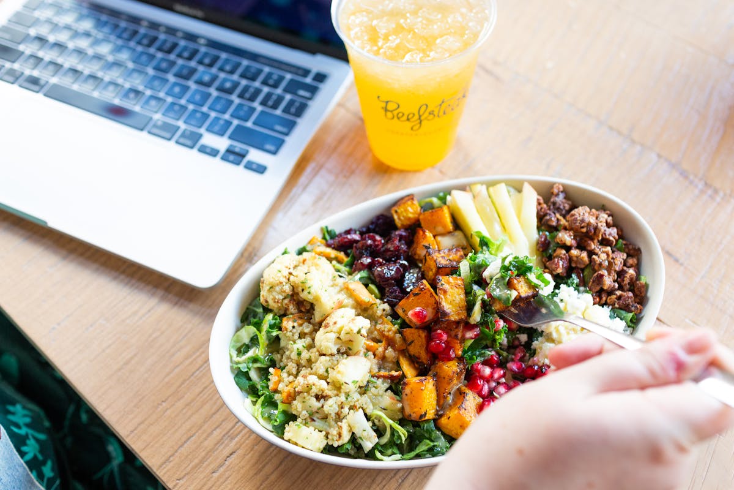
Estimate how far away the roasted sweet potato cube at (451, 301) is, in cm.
64.9
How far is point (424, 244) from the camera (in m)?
0.68
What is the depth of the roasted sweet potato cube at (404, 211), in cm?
69.1
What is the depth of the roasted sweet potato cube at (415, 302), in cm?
65.0
